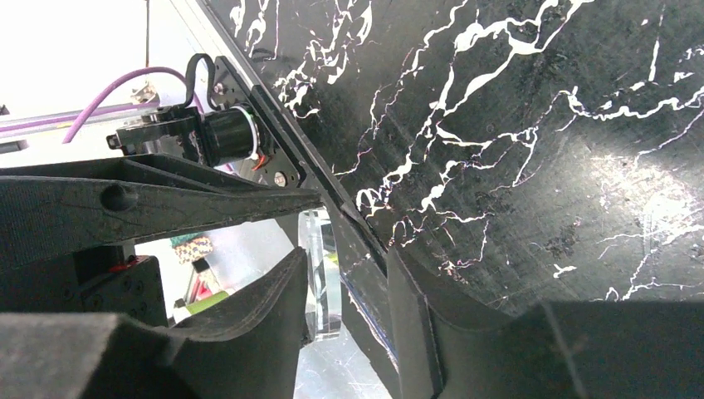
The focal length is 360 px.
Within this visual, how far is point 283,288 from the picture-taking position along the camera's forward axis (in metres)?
0.094

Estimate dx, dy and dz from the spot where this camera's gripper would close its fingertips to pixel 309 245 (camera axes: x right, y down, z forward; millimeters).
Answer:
(-16, -2, -4)

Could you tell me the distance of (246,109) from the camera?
1.390 ft

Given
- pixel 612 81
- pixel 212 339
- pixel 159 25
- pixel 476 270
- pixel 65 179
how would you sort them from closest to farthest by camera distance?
1. pixel 212 339
2. pixel 65 179
3. pixel 612 81
4. pixel 476 270
5. pixel 159 25

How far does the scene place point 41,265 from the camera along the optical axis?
107mm

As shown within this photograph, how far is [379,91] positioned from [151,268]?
0.208 m

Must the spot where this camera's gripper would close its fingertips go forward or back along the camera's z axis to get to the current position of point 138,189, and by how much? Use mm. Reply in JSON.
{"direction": "back", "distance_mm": 41}

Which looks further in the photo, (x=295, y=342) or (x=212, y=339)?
(x=295, y=342)

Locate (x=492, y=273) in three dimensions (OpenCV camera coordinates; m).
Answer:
(0.106, 0.053, 0.271)

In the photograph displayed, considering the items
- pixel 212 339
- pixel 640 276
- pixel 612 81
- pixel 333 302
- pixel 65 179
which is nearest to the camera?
pixel 212 339

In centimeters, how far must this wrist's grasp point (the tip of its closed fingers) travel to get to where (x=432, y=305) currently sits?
7.2

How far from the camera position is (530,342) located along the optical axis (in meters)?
0.036

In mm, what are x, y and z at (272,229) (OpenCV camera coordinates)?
(-112, 37, 506)

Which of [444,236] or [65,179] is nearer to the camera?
[65,179]

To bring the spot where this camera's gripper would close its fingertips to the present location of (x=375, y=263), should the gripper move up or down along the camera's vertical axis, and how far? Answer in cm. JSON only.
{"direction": "down", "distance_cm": 4.3}

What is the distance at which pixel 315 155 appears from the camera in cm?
38.8

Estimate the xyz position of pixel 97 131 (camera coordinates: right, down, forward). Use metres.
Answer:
(-0.437, -0.122, 0.611)

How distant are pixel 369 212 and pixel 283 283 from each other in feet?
0.831

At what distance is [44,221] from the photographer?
3.50 inches

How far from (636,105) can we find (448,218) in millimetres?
139

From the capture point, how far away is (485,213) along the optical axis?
25.9cm

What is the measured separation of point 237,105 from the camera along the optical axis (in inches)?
17.11

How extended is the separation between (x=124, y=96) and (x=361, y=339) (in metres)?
0.585

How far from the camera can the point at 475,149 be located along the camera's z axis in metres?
0.248

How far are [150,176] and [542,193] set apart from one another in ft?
0.708

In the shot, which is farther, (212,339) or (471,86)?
(471,86)
